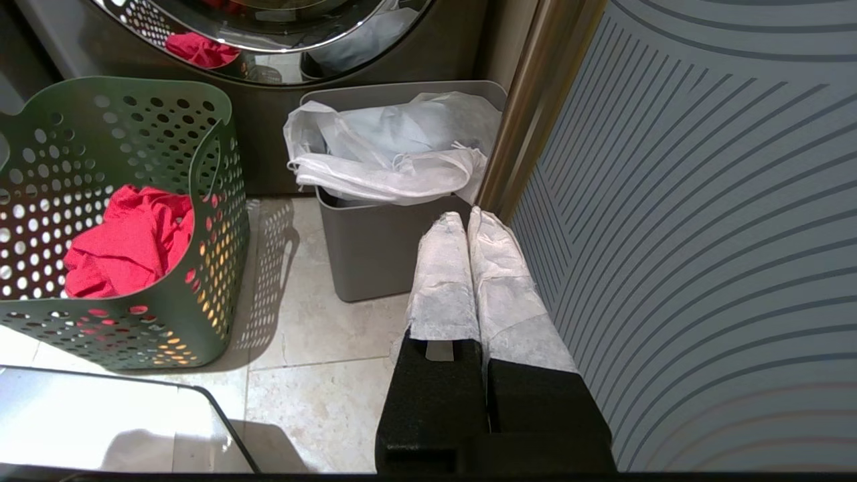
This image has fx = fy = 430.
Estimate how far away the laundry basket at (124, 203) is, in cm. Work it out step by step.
Real span ~ 44.5 cm
Edge pixels: (124, 78), (124, 369)
Span in pixels = 369 - 78 = 291 px
Depth = focal length * real span / span in pixels = 430 * 44.5 / 291 = 65.8 cm
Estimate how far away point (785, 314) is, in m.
0.208
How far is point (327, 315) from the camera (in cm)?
79.7
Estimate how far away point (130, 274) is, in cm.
58.8
